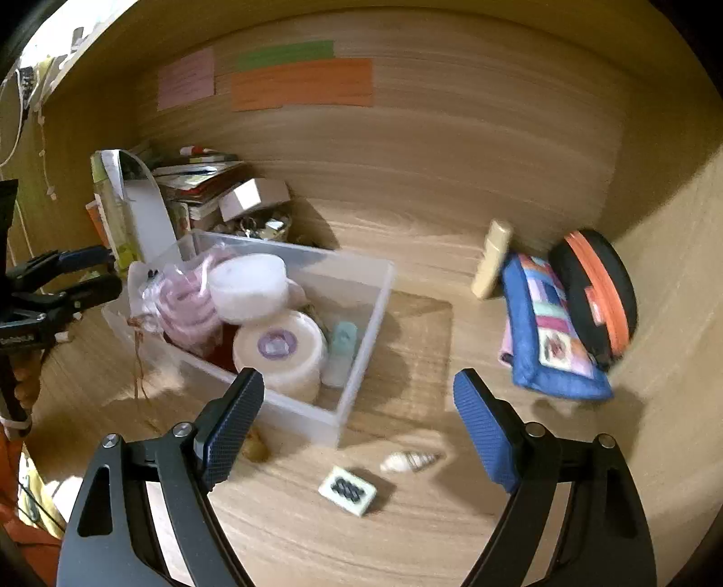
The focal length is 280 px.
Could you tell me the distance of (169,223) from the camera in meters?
0.302

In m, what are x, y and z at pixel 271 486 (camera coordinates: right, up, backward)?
(-0.063, -0.135, -0.162)

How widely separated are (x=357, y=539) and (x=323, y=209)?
0.367 metres

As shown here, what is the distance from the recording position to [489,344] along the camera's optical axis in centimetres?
27.2

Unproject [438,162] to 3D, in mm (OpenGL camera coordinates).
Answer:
(92, 160, -284)

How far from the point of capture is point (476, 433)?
81 mm

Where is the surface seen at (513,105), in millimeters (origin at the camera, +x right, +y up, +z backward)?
(169, 213, -213)

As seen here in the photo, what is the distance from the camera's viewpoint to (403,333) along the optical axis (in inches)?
11.12

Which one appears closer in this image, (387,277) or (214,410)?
(214,410)

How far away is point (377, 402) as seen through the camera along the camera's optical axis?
22.3 centimetres

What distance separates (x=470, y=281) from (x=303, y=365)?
26.5 cm

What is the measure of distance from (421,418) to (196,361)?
17.6cm

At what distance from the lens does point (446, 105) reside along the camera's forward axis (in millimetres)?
239

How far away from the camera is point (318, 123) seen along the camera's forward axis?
28.9 centimetres

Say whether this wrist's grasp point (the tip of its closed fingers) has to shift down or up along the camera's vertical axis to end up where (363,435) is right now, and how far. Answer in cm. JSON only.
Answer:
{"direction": "down", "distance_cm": 6.9}

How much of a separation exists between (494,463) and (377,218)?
32.6 cm

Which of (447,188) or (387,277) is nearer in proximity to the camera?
(387,277)

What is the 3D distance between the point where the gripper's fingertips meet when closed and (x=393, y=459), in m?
0.094

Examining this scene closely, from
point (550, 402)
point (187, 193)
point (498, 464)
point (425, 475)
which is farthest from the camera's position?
point (187, 193)

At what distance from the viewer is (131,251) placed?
0.338 metres

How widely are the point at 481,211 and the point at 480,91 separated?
5.84 inches

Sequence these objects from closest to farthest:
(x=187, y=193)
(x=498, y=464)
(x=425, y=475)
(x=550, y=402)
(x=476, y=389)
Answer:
(x=498, y=464)
(x=476, y=389)
(x=425, y=475)
(x=550, y=402)
(x=187, y=193)

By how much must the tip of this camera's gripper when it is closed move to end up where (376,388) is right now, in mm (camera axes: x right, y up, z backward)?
(14, -39, -105)

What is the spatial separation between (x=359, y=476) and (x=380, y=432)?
4.0cm

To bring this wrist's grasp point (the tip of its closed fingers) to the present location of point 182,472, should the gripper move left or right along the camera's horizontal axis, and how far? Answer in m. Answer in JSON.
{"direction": "left", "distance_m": 0.044}

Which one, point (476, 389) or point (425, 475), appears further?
point (425, 475)

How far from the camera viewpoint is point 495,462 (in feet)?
0.213
